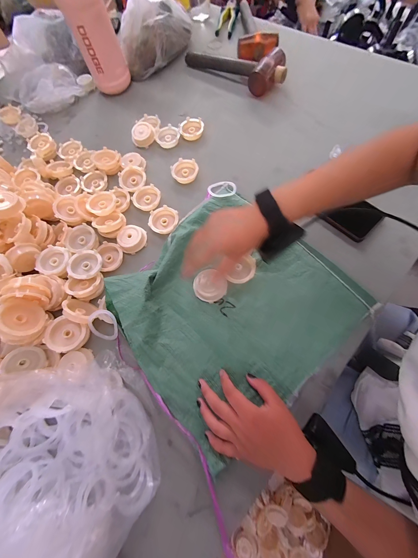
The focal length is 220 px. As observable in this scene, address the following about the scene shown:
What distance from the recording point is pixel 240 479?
286mm

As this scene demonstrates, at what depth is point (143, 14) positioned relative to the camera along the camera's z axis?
20.73 inches

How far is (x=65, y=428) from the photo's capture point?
31.5cm

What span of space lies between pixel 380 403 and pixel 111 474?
1.331 feet

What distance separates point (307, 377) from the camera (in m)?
0.318

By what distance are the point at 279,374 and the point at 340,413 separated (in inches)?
7.16

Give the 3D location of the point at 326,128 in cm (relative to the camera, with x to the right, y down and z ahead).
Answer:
(26.6, -34.3, 49.0)

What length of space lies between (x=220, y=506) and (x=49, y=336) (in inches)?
13.29

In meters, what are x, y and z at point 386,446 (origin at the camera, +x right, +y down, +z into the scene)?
(0.260, 0.245, 0.317)

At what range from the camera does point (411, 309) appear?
45.0 cm

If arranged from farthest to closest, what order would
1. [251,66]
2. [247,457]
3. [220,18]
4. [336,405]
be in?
1. [220,18]
2. [251,66]
3. [336,405]
4. [247,457]

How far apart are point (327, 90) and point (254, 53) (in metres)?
0.213

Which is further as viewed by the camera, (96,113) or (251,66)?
(96,113)

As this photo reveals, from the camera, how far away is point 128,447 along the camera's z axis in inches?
12.05

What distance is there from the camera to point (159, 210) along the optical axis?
43.4 centimetres

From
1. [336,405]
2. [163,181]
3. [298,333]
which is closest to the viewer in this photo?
[298,333]

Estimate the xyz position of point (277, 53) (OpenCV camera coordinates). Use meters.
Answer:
(0.164, -0.537, 0.515)

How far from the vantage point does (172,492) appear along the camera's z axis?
0.295 m

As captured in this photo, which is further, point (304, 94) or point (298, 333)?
point (304, 94)

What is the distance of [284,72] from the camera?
1.687 ft

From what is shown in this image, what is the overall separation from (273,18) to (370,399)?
4.288 ft

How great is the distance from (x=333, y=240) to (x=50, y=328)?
1.670ft
